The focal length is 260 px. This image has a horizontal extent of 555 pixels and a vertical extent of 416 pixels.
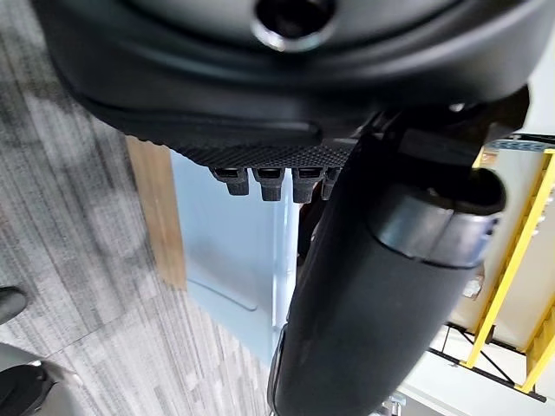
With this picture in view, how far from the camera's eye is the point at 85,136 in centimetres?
54.2

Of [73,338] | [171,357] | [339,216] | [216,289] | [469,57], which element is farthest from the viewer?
[171,357]

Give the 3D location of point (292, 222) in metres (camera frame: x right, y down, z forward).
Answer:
(0.003, 0.005, 0.345)

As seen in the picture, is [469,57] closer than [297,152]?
Yes

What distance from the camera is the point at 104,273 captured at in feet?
2.125

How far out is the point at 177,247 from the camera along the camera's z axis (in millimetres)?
617

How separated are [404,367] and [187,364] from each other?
1099mm

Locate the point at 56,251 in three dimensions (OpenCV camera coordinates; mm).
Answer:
(-497, 71, 558)

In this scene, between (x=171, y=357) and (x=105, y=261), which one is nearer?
(x=105, y=261)

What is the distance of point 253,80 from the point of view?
4.9cm

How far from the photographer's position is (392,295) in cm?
6.2

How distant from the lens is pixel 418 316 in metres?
0.064

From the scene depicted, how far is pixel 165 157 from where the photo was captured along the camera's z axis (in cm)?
54.6

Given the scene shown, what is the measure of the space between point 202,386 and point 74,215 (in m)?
0.859

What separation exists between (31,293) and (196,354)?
0.605 m

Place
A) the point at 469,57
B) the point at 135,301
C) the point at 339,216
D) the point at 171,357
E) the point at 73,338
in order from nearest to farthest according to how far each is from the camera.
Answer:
the point at 469,57, the point at 339,216, the point at 73,338, the point at 135,301, the point at 171,357

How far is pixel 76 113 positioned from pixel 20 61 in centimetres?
10.9

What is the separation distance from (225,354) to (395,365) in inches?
48.97

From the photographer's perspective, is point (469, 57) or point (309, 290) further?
point (309, 290)

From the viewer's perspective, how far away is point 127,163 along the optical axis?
2.035 feet

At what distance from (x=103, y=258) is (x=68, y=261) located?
6.8 centimetres

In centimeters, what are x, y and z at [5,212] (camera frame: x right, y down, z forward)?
(-52.5, -1.0, 47.7)

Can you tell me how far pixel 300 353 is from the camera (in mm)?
82
